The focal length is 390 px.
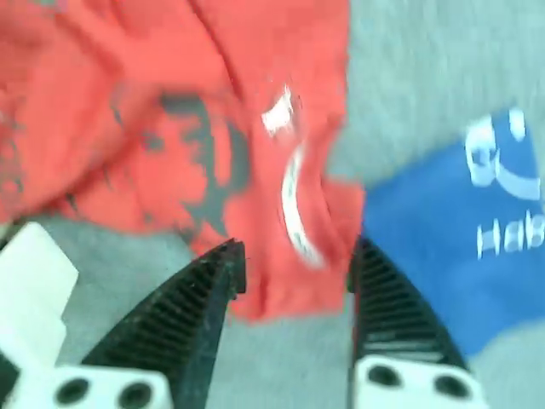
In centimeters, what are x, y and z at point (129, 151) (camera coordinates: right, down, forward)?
(-8.2, -2.9, 22.8)

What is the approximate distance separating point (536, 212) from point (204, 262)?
268 mm

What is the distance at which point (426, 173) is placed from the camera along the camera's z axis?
10.20 inches

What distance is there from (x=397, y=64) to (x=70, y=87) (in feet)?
0.635

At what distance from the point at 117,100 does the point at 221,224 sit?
0.312ft

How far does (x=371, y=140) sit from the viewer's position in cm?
26.0

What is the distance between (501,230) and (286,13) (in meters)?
0.215

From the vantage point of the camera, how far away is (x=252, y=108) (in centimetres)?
23.4

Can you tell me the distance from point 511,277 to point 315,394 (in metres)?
0.184

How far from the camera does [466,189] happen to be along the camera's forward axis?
264 mm

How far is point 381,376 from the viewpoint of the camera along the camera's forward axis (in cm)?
7.6

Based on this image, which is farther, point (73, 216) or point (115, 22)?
point (73, 216)

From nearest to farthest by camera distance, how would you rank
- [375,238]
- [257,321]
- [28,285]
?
[28,285], [375,238], [257,321]

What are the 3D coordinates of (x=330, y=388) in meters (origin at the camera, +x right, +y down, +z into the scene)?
(0.054, 0.161, 0.332)

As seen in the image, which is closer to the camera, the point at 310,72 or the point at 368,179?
the point at 310,72

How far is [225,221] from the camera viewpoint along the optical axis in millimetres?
250

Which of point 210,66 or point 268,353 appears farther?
point 268,353

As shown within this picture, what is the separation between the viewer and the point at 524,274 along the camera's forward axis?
0.297m

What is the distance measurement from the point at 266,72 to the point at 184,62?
0.157 ft

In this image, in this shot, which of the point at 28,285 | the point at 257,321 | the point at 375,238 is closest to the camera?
the point at 28,285

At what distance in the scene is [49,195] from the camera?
0.721ft

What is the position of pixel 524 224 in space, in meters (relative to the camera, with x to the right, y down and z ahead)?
(0.188, 0.018, 0.284)

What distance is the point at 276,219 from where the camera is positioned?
0.830ft
